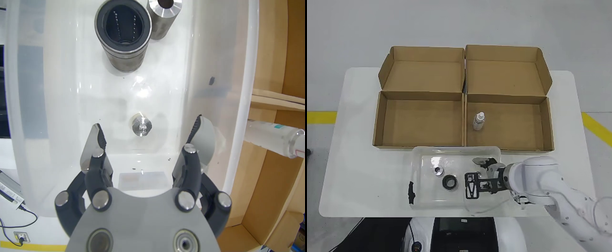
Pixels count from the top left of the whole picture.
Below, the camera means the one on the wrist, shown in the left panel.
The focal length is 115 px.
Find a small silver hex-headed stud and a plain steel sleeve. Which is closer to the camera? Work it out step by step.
Small silver hex-headed stud: at (142, 126), depth ~ 14.0 cm
Plain steel sleeve: at (162, 19), depth ~ 12.0 cm
Comparison: 12.0 < 14.0
Closer to the camera: plain steel sleeve
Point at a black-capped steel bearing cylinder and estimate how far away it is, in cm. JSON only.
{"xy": [122, 36], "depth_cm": 14.4}
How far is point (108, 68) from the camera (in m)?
0.164
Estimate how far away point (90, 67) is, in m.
0.160
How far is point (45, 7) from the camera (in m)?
0.132
